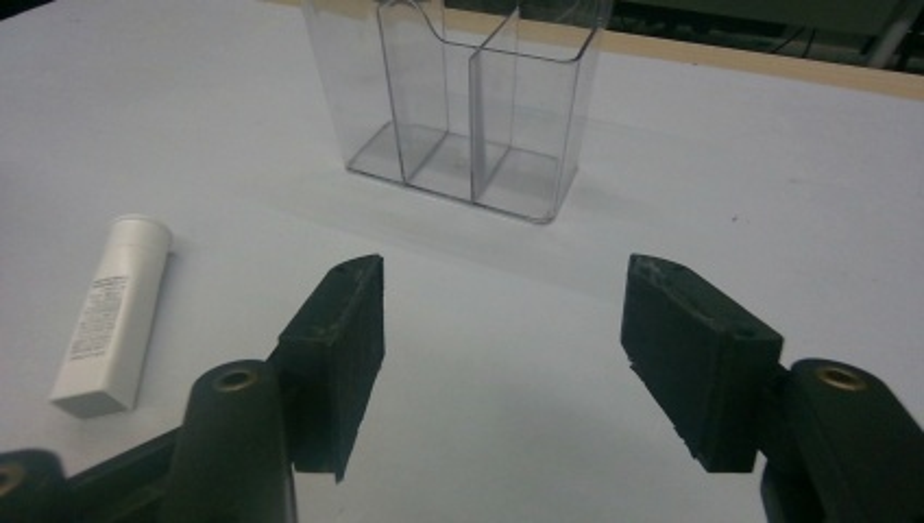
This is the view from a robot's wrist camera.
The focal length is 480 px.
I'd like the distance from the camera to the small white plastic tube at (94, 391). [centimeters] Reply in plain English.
Looking through the camera, the small white plastic tube at (94, 391) is about 16.9 cm away.
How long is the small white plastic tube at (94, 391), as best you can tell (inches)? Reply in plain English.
In the real world, the longest dimension of the small white plastic tube at (94, 391) is about 3.4 in.
